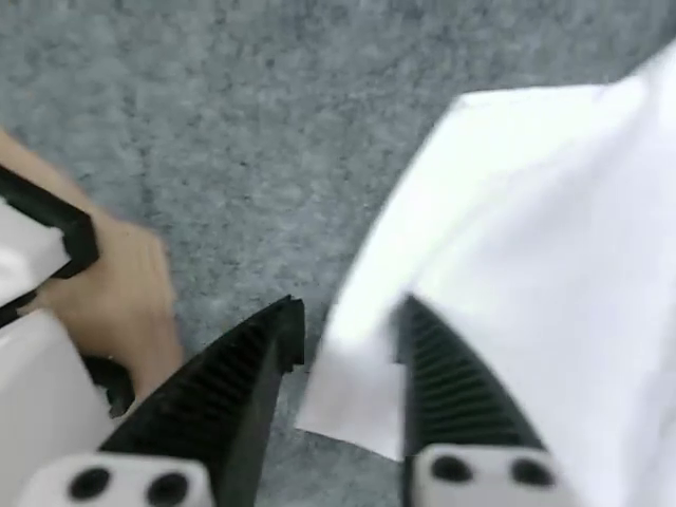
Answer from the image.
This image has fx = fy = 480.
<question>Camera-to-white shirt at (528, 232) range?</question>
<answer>about 0.107 m</answer>
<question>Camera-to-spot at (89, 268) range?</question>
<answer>about 0.129 m</answer>
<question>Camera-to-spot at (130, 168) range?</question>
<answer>about 0.113 m</answer>
